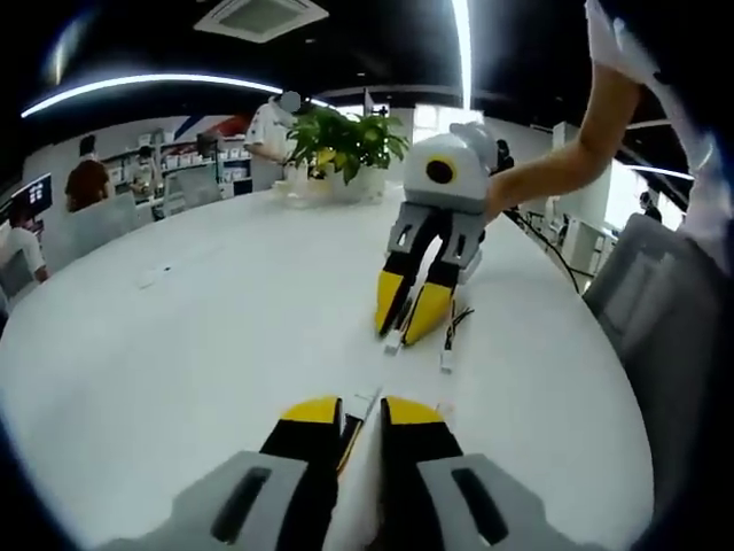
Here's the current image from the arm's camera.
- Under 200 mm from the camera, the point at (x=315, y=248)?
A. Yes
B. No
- B
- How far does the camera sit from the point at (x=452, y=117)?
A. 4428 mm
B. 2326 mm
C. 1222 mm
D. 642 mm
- A
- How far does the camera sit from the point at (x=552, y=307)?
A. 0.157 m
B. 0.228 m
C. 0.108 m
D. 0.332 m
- B
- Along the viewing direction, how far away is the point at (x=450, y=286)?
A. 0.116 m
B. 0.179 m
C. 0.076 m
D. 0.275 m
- B
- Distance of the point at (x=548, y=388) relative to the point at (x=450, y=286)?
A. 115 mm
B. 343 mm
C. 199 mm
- A
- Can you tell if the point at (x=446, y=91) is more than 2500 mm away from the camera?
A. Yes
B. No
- A
